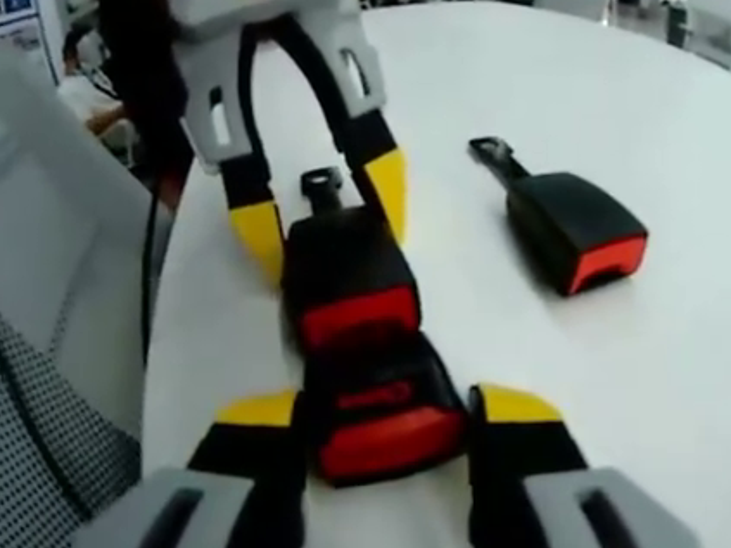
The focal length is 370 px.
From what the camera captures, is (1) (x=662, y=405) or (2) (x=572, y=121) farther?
(2) (x=572, y=121)

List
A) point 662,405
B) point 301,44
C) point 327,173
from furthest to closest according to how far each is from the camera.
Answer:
point 327,173 > point 301,44 > point 662,405

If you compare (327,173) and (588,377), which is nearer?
(588,377)

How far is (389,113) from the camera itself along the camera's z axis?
0.33 metres

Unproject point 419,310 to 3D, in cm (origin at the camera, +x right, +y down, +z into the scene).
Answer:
(2.1, 1.4, 14.1)

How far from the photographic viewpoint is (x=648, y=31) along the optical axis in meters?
2.83

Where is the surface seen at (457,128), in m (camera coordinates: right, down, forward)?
(0.078, -0.123, 0.288)

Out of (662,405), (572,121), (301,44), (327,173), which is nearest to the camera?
(662,405)

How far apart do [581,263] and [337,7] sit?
161 mm

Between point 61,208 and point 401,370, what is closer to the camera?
point 401,370

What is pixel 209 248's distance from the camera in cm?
21.4

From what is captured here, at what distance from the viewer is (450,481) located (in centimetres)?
11.0

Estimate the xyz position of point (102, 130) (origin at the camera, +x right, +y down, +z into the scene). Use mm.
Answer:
(-1203, -608, 1255)

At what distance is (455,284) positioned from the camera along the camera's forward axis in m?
0.17

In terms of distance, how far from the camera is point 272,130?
1.088 ft

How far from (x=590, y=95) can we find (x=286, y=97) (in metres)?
0.37

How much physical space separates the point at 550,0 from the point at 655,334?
5.65m

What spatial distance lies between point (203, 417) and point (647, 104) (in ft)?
1.71

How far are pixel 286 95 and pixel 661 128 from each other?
440 mm

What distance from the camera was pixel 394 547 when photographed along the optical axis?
96mm

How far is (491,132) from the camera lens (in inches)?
10.98

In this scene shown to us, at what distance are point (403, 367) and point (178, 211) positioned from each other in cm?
21.7

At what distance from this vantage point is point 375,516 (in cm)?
10.5
